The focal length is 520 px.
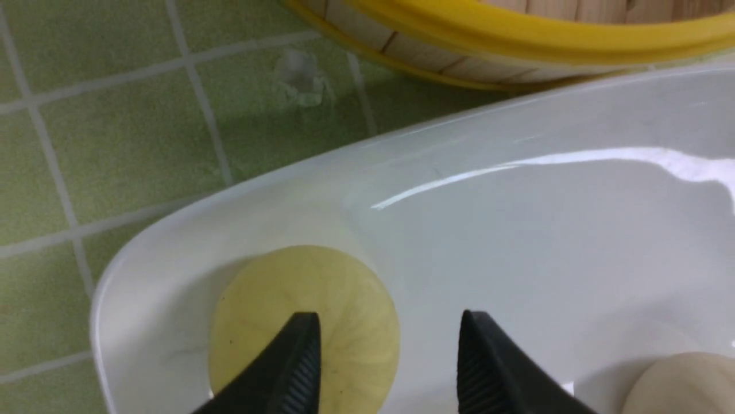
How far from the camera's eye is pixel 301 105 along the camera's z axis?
0.16 m

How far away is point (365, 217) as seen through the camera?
16.4cm

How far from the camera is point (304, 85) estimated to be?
0.527 ft

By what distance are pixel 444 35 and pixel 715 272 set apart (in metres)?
0.14

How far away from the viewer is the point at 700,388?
16.5 cm

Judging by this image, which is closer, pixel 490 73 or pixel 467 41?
pixel 467 41

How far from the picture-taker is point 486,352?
0.311ft

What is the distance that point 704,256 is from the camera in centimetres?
18.5

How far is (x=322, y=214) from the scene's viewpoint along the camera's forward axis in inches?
6.23

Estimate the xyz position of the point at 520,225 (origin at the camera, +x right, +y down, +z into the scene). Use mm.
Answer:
(50, 4, 174)

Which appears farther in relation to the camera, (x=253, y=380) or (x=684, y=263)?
(x=684, y=263)

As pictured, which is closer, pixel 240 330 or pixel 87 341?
pixel 240 330

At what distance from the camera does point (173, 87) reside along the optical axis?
155mm

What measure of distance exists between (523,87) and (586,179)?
3.8 centimetres

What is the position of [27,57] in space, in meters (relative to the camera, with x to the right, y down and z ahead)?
(-0.098, -0.044, 0.148)

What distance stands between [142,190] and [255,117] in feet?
0.13

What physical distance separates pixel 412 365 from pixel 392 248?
0.135 ft

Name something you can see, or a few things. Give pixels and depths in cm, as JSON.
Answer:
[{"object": "back yellow bun", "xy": [322, 281], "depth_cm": 13.7}]
